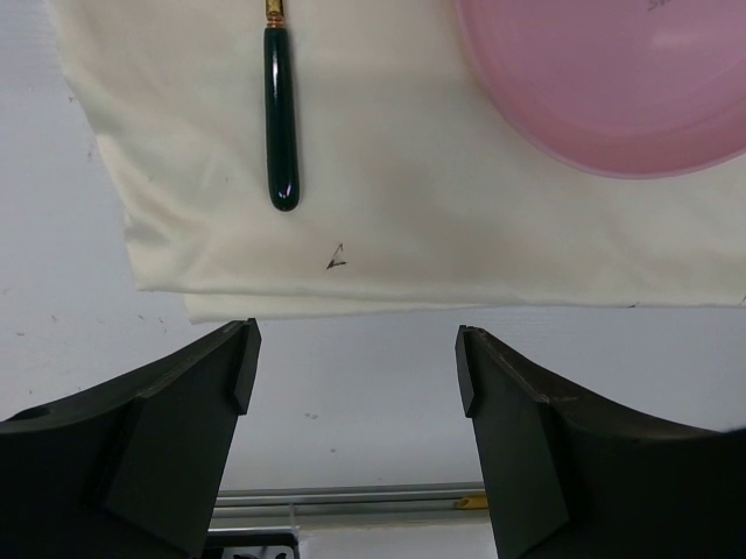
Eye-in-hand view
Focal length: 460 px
[request] The plate at [618, 82] on the left side of the tool? Return a boolean.
[reply] false
[request] How much more must the gripper move forward for its fingers to be level with the plate at [618, 82] (cm)?
[reply] 13.0 cm
